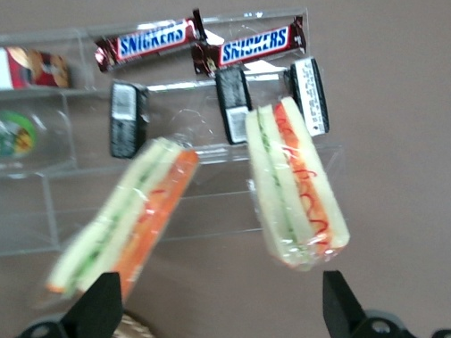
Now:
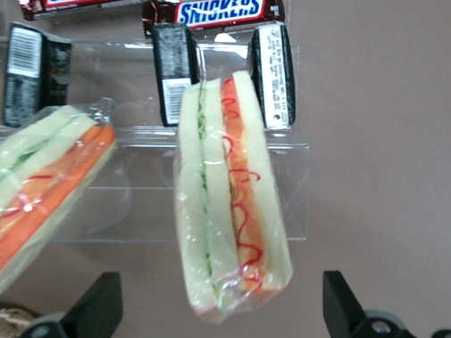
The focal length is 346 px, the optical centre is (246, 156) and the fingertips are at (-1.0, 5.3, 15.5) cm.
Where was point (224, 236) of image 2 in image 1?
[300, 216]
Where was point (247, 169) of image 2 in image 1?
[306, 169]
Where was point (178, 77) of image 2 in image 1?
[238, 106]
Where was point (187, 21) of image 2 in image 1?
[229, 58]
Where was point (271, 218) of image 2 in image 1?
[329, 201]
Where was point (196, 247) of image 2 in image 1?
[280, 226]
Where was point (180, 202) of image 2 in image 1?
[264, 198]
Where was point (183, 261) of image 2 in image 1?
[273, 236]
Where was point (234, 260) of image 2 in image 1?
[310, 231]
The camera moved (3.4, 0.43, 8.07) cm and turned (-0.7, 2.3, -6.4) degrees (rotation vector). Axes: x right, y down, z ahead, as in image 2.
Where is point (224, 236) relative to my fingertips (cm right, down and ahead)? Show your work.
Match in image 1: (300, 216)
Lens distortion: small
Without the rotation = (300, 216) rotated by (0.7, -2.3, 6.4) degrees = (279, 216)
Parallax in x = 279 − 224 = 55 px
Pixels from centre = 279 − 246 = 33 px
Depth = (focal length × move right − pixels from centre × move ahead) ÷ parallax = (346 × 3.4 − 33 × 8.07) ÷ 55 = (1176.4 − 266.31) ÷ 55 = 910.09 ÷ 55 = 16.5 cm
Right of the camera = (x − centre x) × depth ÷ focal length = (224 − 246) × 16.5 ÷ 346 = -1.0 cm
Down from the camera = (y − centre y) × depth ÷ focal length = (236 − 156) × 16.5 ÷ 346 = 3.8 cm
From the fingertips = (right, down, depth) − fingertips = (-1.0, 3.8, 16.5) − (-1.0, 5.3, 15.5) = (0.0, -1.5, 1.0) cm
Would closing now pinch that exact spot? maybe
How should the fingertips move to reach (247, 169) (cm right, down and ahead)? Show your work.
Match in image 1: (306, 169)
Lens distortion: small
Without the rotation = (306, 169) rotated by (0.7, -2.3, 6.4) degrees = (290, 171)
Parallax in x = 290 − 247 = 43 px
Pixels from centre = 290 − 246 = 44 px
Depth = (focal length × move right − pixels from centre × move ahead) ÷ parallax = (346 × 3.4 − 44 × 8.07) ÷ 43 = (1176.4 − 355.08) ÷ 43 = 821.32 ÷ 43 = 19.1 cm
Right of the camera = (x − centre x) × depth ÷ focal length = (247 − 246) × 19.1 ÷ 346 = 0.1 cm
Down from the camera = (y − centre y) × depth ÷ focal length = (169 − 156) × 19.1 ÷ 346 = 0.7 cm
From the fingertips = (right, down, depth) − fingertips = (0.1, 0.7, 19.1) − (-1.0, 5.3, 15.5) = (1.1, -4.6, 3.6) cm
Would closing now pinch that exact spot? no
